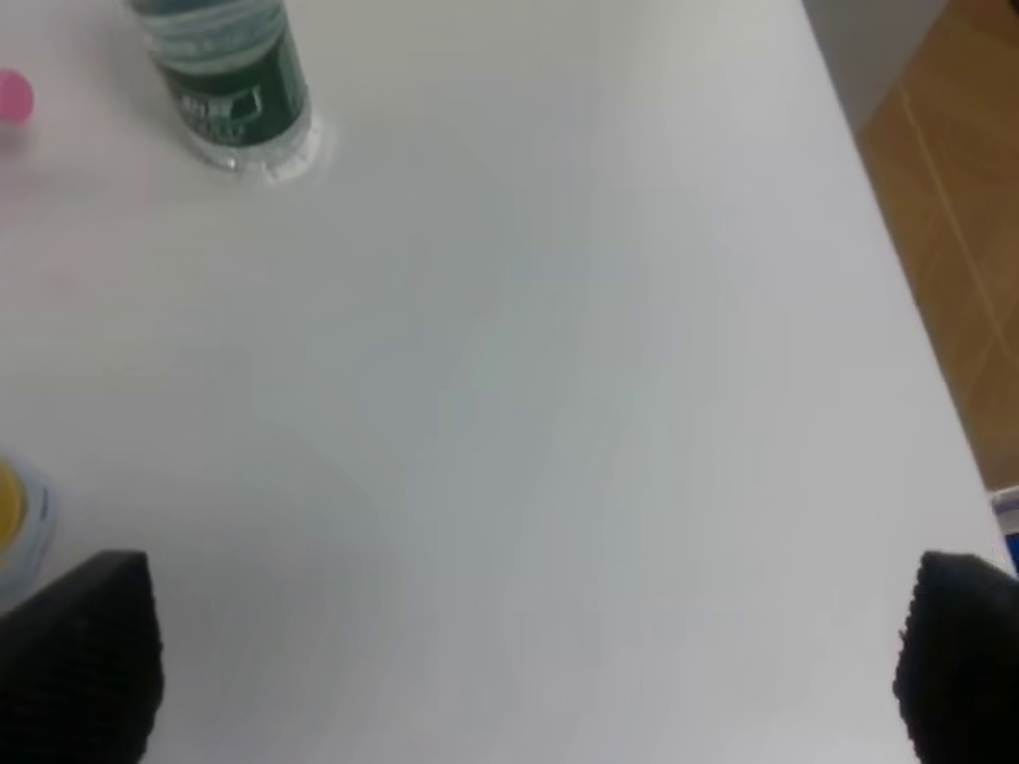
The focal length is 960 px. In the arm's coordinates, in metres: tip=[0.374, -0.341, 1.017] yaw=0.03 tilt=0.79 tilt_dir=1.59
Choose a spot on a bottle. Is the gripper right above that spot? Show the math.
Bottle: at (225, 54)
Going straight down, the gripper lands at: (510, 739)
Offset right in the picture ≈ -0.113 m
Offset up in the picture ≈ 0.259 m
Picture right, in the arm's axes = (cos(yaw), sin(yaw)) = (cos(0.03), sin(0.03)) = (1.000, 0.030)
Picture up, in the arm's axes = (-sin(yaw), cos(yaw)) = (-0.030, 1.000)
Move = offset right · picture right + offset up · picture up = -0.113 · (1.000, 0.030) + 0.259 · (-0.030, 1.000) = (-0.121, 0.256) m
Goal = tip + move = (0.374, -0.341) + (-0.121, 0.256) = (0.253, -0.085) m
Distance to move = √((-0.121)² + 0.256²) = 0.283 m
Lined up (within 0.02 m)? 0.283 ≥ 0.02, so no
